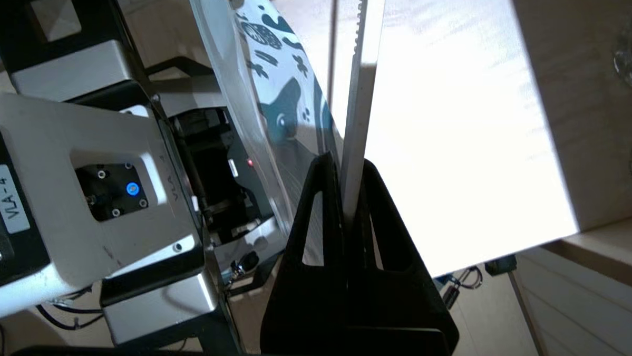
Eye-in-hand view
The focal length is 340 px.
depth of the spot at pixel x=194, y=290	17.0 inches
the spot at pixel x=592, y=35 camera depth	10.7 inches
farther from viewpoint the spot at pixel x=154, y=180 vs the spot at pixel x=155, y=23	the spot at pixel x=155, y=23
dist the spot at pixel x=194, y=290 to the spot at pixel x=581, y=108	17.6 inches
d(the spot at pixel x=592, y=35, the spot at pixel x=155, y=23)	42.8 inches
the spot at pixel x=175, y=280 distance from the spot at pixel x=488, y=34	17.1 inches
